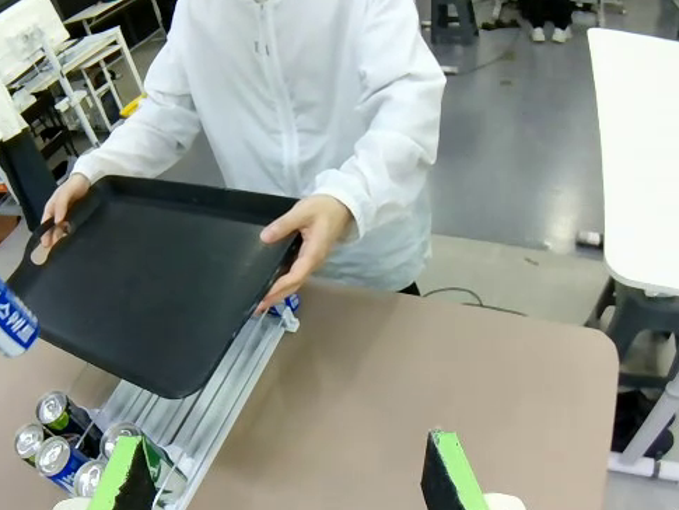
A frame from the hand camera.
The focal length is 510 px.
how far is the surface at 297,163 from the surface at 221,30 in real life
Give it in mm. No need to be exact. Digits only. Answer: 225
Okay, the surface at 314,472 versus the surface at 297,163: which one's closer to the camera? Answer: surface at 314,472
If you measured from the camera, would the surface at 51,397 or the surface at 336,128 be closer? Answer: surface at 51,397
